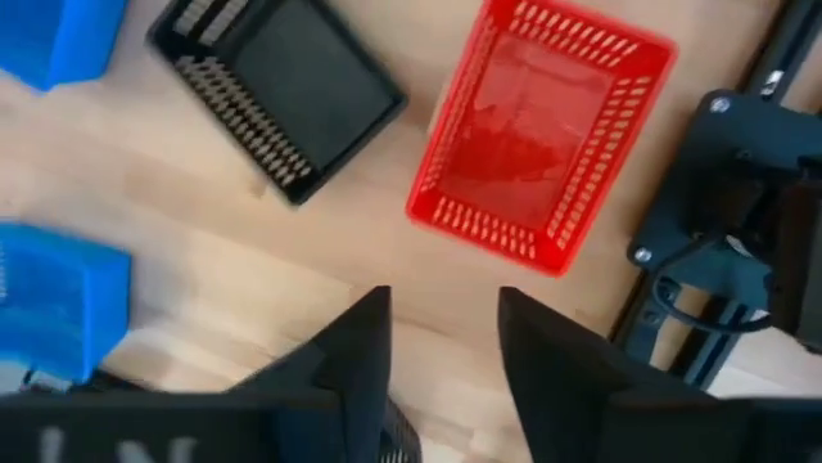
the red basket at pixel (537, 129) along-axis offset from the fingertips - 21.3 centimetres
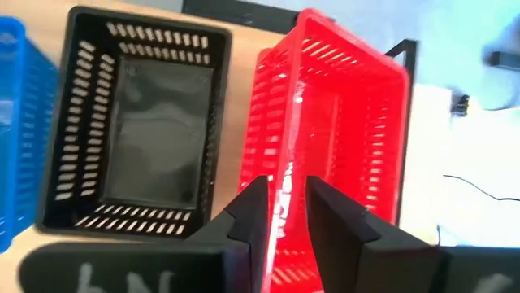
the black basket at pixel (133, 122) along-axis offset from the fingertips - 13.1 centimetres
